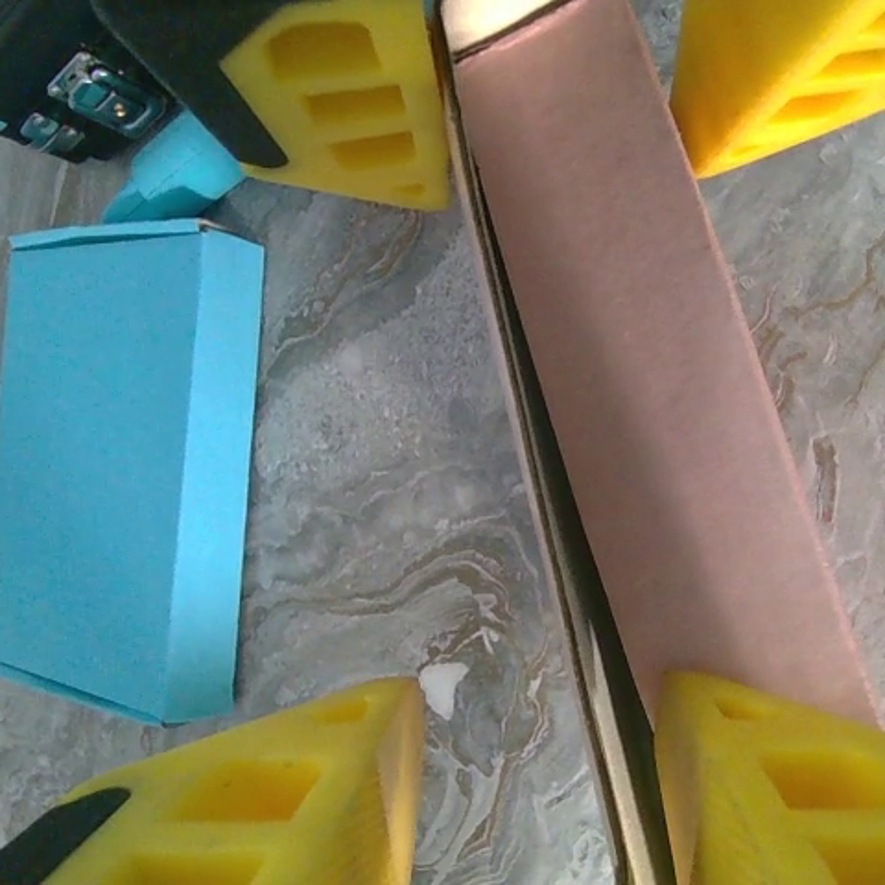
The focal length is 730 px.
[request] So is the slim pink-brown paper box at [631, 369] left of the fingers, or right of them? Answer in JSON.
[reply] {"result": "right"}
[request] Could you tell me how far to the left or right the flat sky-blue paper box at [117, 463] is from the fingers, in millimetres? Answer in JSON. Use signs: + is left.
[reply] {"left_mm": 173}
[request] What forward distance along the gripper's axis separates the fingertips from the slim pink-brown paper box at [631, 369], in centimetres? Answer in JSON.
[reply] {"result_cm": 2.2}
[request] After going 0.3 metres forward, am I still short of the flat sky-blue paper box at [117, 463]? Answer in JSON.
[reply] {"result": false}
